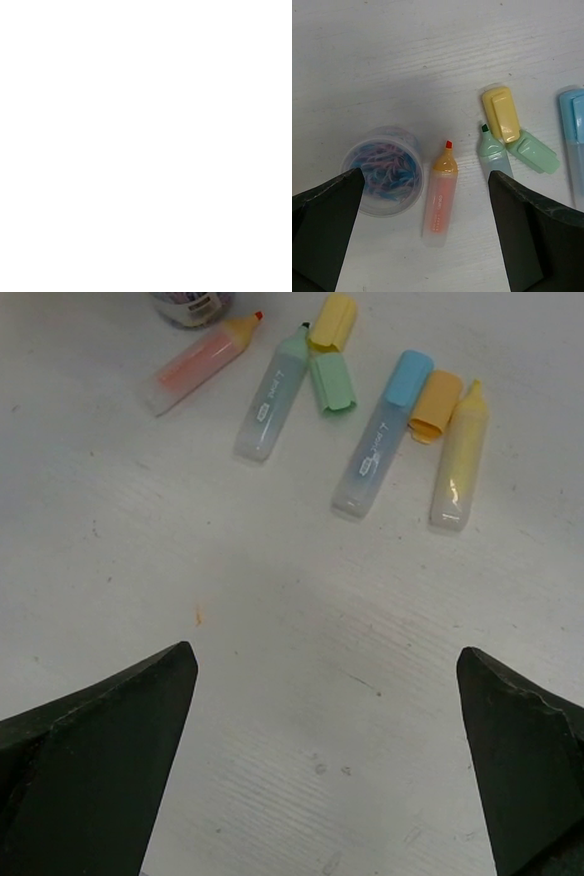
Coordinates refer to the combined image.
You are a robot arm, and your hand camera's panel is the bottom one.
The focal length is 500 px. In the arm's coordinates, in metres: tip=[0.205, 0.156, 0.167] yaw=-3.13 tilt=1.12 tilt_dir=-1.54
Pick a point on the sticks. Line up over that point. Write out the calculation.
Sticks: pixel (382, 432)
Where the gripper would land: (344, 687)
Offset right in the image ~ 0.025 m
Offset up in the image ~ 0.161 m
Image right, in the arm's axes = (cos(yaw), sin(yaw)) = (cos(-3.13), sin(-3.13)) = (-1.000, -0.012)
Image up, in the arm's axes = (-sin(yaw), cos(yaw)) = (0.012, -1.000)
Move = offset right * image right + offset up * image up = 0.025 * (-1.000, -0.012) + 0.161 * (0.012, -1.000) = (-0.023, -0.161) m
Goal = tip + move = (0.205, 0.156) + (-0.023, -0.161) = (0.182, -0.005) m
Distance to move = sqrt((-0.023)**2 + (-0.161)**2) = 0.163 m
Lined up before moving (within 0.02 m)? 0.163 >= 0.02, so no
